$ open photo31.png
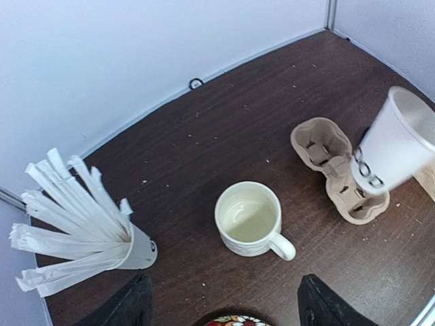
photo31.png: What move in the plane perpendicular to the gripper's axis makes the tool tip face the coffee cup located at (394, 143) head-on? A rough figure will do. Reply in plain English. The gripper is lined up with the coffee cup located at (394, 143) once it moves 166 millimetres right and 35 millimetres up.
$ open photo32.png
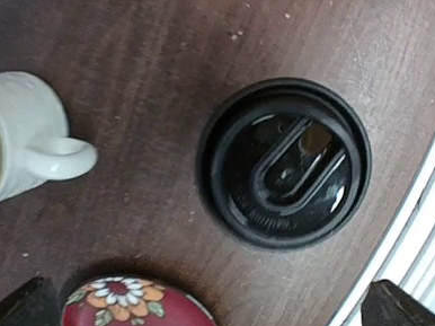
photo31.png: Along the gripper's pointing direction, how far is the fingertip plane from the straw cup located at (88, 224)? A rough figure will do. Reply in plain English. The along-axis distance from the fingertips to the straw cup located at (88, 224) works out to 155 millimetres.
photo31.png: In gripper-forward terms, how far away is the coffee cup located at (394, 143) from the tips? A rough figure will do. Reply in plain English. The fingertips would draw level with the coffee cup located at (394, 143) after a forward move of 115 millimetres.
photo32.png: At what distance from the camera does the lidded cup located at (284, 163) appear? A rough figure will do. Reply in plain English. The estimated depth of the lidded cup located at (284, 163) from the camera is 171 millimetres.
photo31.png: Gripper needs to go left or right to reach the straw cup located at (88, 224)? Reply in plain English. In the photo, the straw cup located at (88, 224) is found to the left of the gripper.
